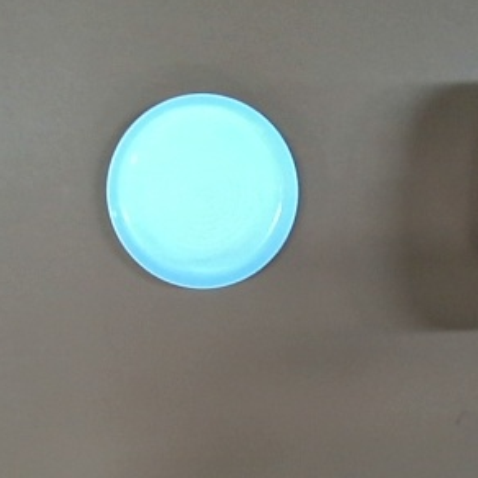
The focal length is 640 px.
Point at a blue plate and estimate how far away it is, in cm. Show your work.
Position in the image: (202, 190)
Edges: (202, 94), (202, 287)
Span in pixels = 287 − 94 = 193 px
Actual span ≈ 18.5 cm
Distance = focal length × actual span ÷ span in pixels = 640 × 18.5 ÷ 193 = 61.3 cm
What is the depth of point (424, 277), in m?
0.682
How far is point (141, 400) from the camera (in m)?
0.676
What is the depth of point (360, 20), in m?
0.613
